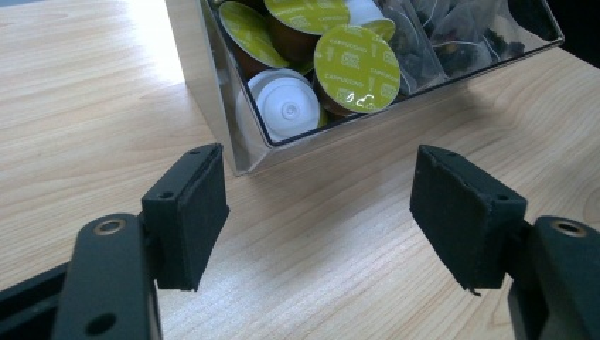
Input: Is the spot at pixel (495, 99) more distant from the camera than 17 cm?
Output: Yep.
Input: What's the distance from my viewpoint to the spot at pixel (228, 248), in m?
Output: 0.197 m.
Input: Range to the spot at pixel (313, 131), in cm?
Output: 15.8 cm.
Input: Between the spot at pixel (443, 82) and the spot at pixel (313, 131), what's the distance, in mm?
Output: 98 mm.
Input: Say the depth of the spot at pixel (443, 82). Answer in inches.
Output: 7.6 in.
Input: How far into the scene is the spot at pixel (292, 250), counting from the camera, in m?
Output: 0.201 m.
